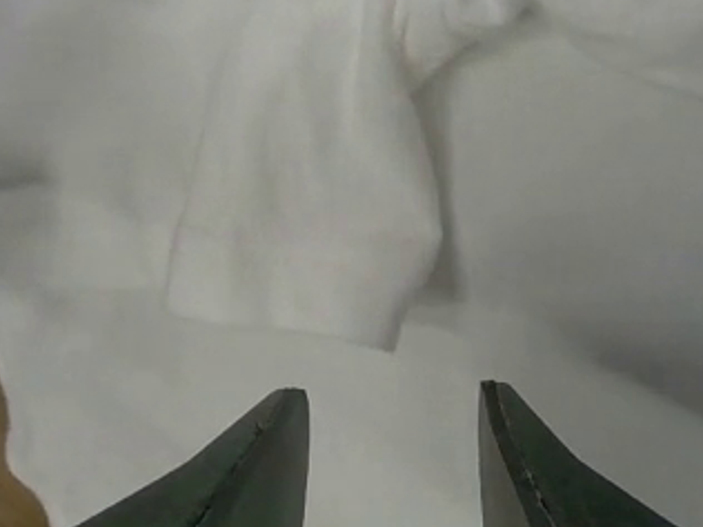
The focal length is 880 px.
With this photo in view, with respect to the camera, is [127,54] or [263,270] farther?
[127,54]

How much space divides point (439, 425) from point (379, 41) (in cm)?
8.2

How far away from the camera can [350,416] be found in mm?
209

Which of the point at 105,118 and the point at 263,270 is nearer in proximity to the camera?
the point at 263,270

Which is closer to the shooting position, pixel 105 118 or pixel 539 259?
pixel 539 259

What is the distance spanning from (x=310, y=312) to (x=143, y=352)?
89 mm

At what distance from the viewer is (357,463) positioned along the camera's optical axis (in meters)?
0.213

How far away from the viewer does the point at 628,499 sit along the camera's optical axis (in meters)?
0.091

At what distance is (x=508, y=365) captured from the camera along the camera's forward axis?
0.171 m

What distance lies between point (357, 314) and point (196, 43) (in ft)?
0.234

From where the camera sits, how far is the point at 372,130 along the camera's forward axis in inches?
6.73

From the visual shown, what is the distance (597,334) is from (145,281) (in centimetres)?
14.0

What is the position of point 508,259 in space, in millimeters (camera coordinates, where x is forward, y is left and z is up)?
(163, -29, 1)

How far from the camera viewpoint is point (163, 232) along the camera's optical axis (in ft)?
0.777

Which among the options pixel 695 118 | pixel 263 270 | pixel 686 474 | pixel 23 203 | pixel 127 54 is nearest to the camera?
pixel 695 118

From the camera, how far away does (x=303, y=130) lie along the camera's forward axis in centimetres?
18.3

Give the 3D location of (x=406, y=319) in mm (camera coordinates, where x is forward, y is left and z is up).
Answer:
(186, -12, -12)

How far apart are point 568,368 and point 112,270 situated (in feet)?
0.487

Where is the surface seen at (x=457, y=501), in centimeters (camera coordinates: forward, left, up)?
(19.4, -2.4, -5.3)

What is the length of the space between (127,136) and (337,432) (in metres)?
0.094

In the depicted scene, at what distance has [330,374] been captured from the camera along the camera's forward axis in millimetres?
209

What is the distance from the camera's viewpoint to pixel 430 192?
0.169m

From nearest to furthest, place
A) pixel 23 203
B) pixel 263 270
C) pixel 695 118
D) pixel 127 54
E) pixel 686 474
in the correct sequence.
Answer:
pixel 695 118 → pixel 686 474 → pixel 263 270 → pixel 127 54 → pixel 23 203
